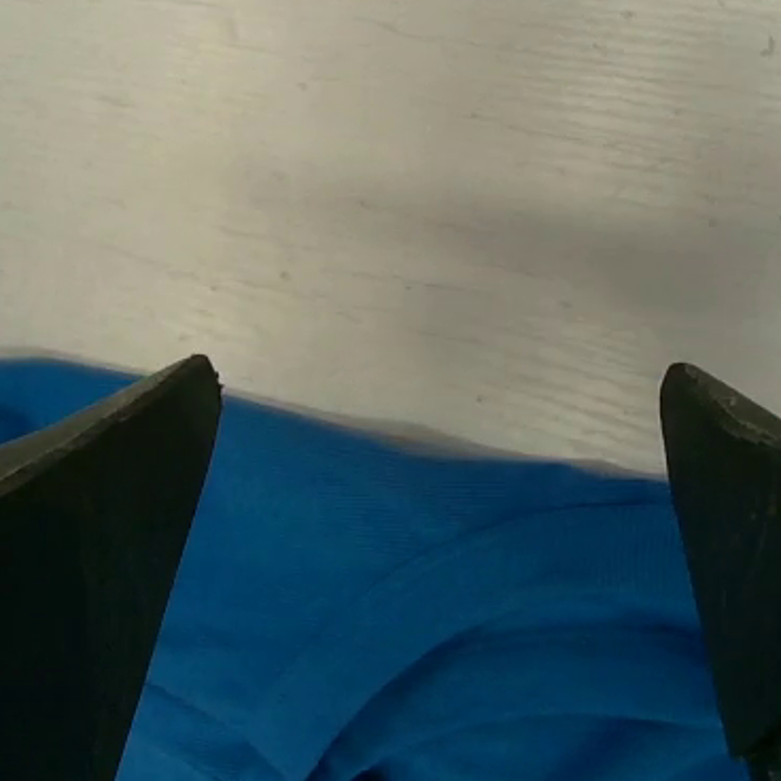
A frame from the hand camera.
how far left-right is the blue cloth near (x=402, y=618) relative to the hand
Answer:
left: 15 millimeters
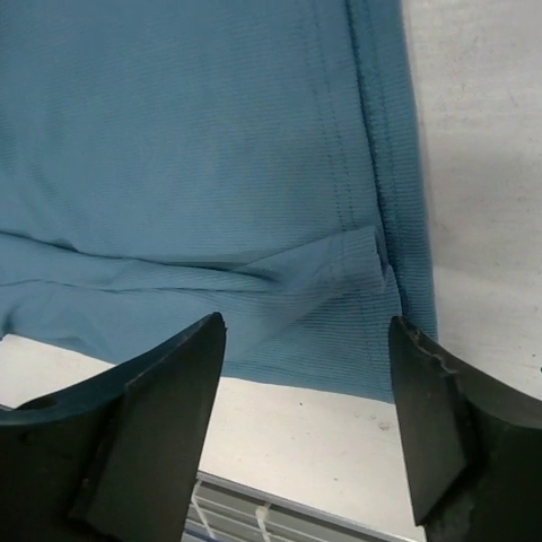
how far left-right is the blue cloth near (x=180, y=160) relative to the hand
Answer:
left: 58 millimeters
